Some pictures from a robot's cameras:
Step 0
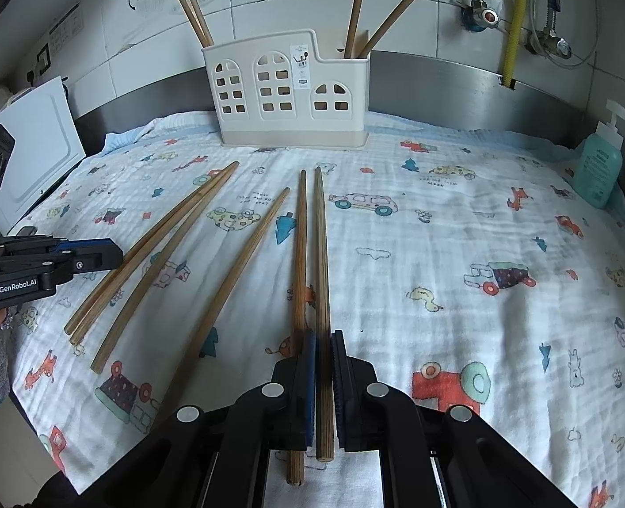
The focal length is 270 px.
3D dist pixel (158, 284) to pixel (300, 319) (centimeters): 10.4
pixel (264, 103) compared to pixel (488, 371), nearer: pixel (488, 371)
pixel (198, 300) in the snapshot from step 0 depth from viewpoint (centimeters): 15.4
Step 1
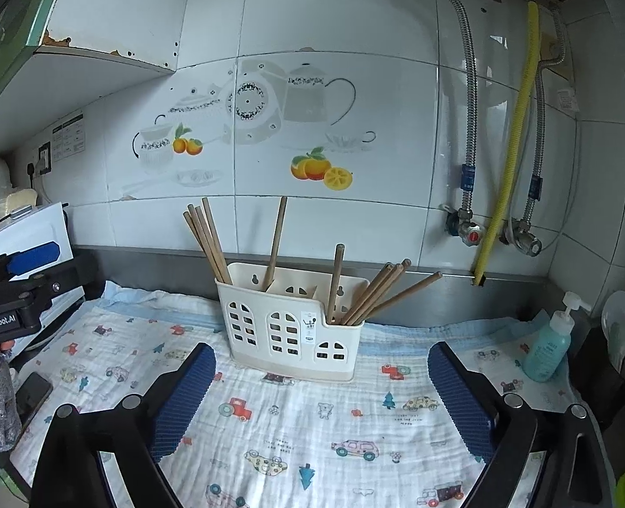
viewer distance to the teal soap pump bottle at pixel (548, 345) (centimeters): 29.7
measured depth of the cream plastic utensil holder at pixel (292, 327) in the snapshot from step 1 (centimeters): 32.9
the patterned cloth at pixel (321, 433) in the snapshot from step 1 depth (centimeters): 27.8
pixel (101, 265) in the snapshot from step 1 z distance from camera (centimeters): 52.8
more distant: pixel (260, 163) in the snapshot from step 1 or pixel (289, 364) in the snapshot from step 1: pixel (260, 163) in the snapshot from step 1
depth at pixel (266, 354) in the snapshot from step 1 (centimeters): 36.2
